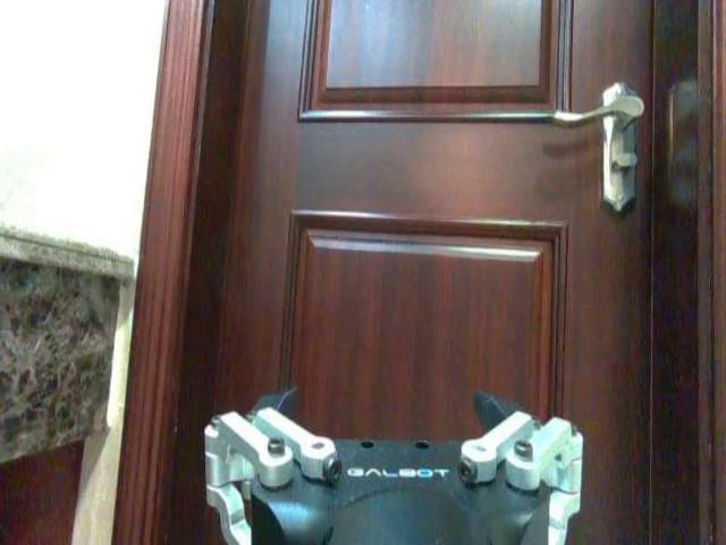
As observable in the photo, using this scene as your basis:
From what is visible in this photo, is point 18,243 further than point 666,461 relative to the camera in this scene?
No

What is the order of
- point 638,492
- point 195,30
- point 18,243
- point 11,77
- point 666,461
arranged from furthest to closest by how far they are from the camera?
1. point 11,77
2. point 195,30
3. point 638,492
4. point 666,461
5. point 18,243

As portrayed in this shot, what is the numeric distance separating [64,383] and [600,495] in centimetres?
74.5

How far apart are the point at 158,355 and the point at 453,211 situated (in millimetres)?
479

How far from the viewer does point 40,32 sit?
64.9cm

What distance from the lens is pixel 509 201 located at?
58.4cm

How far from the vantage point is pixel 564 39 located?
59.3 centimetres

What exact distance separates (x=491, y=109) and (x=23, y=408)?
2.336 ft

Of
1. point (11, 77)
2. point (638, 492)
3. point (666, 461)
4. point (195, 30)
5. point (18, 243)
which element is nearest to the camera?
point (18, 243)

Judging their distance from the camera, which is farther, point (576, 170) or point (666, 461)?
point (576, 170)

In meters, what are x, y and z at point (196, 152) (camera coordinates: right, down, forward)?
(-0.268, -0.144, 0.570)

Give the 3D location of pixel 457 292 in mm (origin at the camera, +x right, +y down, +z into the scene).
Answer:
(140, 19, 587)

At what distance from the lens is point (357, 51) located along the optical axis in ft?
2.14

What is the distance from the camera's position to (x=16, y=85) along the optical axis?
0.64 meters

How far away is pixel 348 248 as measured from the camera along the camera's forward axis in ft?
2.05

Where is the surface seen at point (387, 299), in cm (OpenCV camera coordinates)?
(3.0, 2.7, 60.6)

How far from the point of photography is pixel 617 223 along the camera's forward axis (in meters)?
0.55

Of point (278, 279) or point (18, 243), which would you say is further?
point (278, 279)

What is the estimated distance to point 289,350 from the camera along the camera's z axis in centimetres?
62.5

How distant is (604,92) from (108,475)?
0.87 meters

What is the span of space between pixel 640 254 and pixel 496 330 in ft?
0.73

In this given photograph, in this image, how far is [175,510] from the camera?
1.792 ft

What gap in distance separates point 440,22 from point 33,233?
62.0 cm
